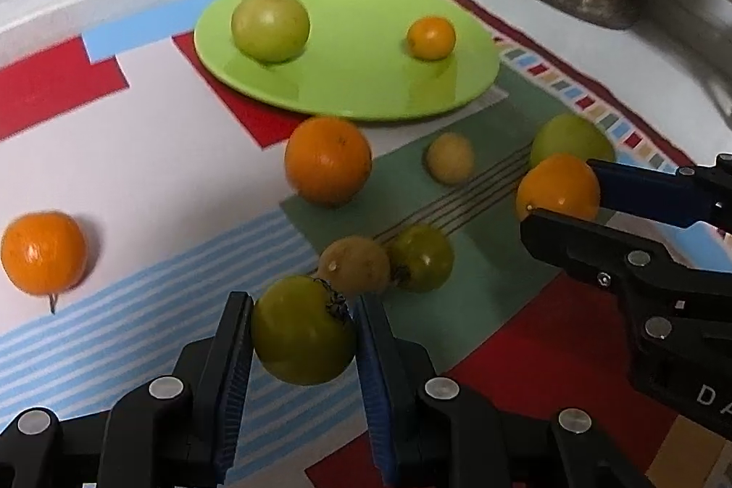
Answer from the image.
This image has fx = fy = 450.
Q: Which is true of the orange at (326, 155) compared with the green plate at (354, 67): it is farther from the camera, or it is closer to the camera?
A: closer
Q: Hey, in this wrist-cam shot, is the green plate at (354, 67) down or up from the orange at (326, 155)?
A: up
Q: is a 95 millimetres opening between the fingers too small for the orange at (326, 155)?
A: no
